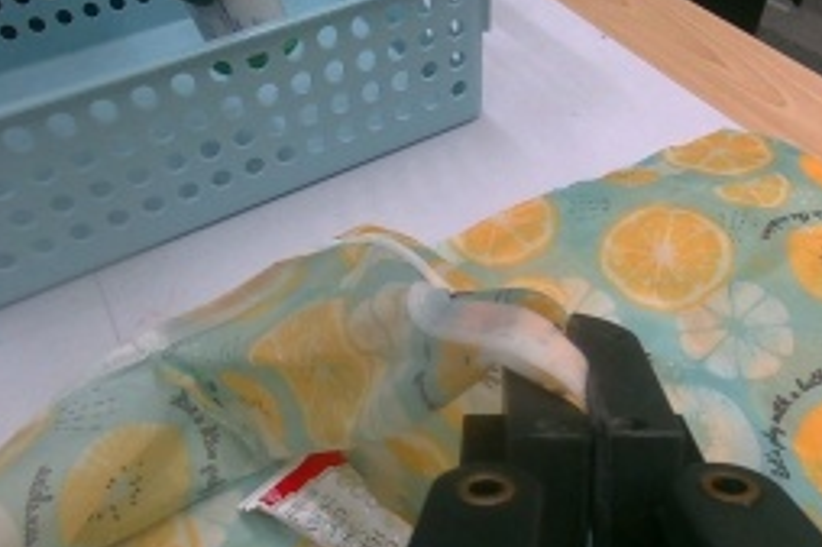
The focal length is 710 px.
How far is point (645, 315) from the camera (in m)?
0.271
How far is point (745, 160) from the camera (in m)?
0.313
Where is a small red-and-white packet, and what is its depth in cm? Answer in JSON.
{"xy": [325, 516], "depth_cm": 20.7}
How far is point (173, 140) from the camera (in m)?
0.277
